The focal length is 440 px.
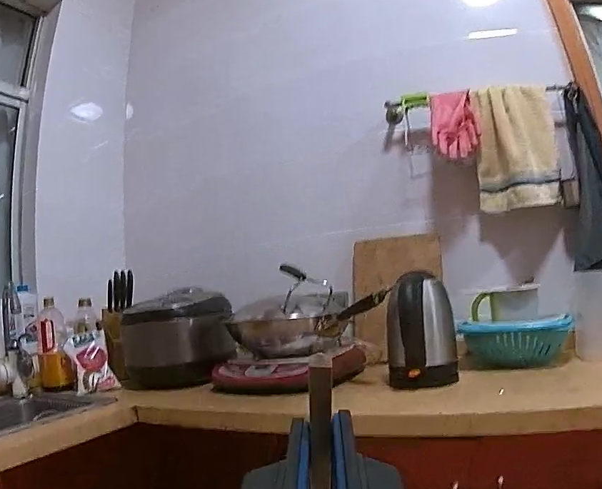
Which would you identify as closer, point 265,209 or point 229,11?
point 265,209

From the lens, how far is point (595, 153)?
980 mm

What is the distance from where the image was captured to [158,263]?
5.321 ft

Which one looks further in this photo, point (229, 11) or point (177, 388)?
point (229, 11)

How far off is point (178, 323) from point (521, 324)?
0.810 m

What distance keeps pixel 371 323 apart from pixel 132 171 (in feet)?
3.869

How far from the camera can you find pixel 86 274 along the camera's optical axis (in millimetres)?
1495

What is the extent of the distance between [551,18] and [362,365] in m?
1.256

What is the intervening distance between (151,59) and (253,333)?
1413mm

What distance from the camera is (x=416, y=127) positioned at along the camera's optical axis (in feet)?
4.113

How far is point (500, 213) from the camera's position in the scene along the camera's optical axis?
1160 millimetres

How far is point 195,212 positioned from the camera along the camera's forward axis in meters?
1.574

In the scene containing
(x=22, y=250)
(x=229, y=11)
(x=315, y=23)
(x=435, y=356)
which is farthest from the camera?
(x=229, y=11)

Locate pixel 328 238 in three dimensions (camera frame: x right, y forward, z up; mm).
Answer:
(84, 1362, 20)

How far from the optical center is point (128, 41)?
72.39 inches

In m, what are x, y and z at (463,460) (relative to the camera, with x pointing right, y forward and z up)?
(0.266, 0.612, -0.342)

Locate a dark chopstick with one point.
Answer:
(319, 482)

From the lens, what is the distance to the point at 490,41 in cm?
120.2
